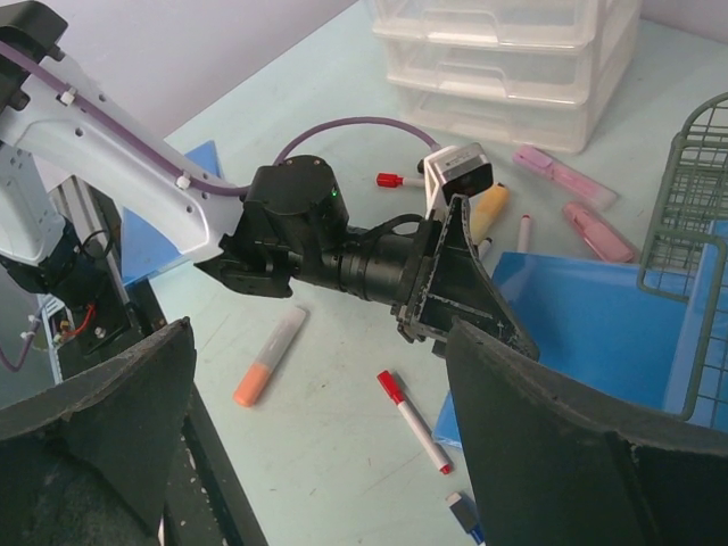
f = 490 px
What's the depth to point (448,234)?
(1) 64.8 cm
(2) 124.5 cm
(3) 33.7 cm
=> (3) 33.7 cm
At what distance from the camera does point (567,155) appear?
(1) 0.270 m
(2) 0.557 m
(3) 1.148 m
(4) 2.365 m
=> (2) 0.557 m
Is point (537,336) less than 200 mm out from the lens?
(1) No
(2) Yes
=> (1) No
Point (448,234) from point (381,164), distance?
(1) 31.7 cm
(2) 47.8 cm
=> (1) 31.7 cm
